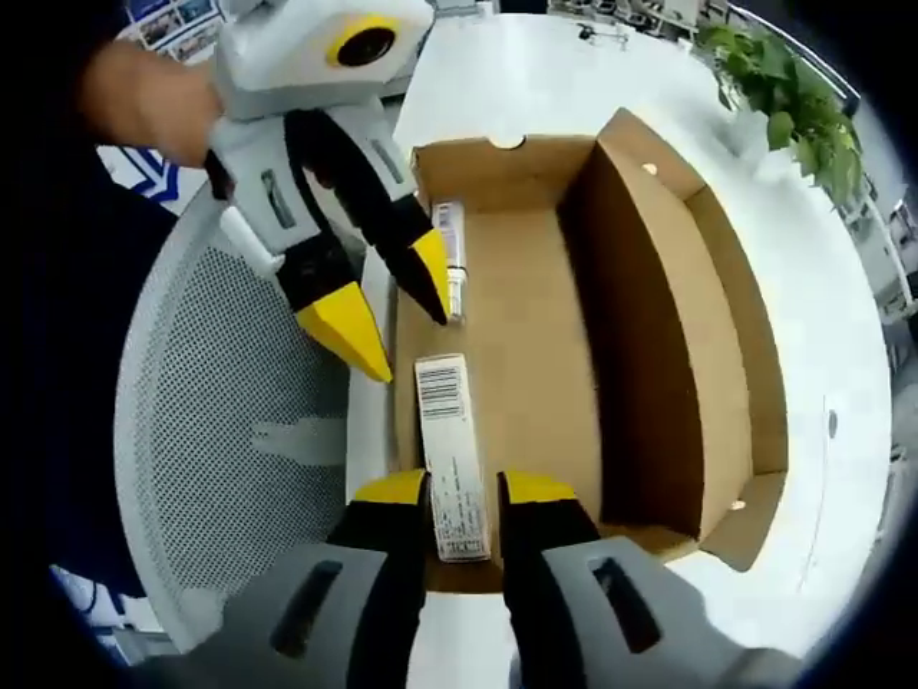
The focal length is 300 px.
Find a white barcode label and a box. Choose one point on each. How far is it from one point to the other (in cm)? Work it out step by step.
White barcode label: pixel (449, 452), depth ≈ 15.0 cm
Box: pixel (574, 330), depth ≈ 22.8 cm
Gap across the image ≈ 11.7 cm
Depth gap = 22.8 − 15.0 = 7.8 cm
Total distance = √(gap across the image² + depth gap²) = √(11.7² + 7.8²) = 14.1 cm
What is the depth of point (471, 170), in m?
0.226
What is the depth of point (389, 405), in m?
0.226
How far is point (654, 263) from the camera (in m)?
0.153
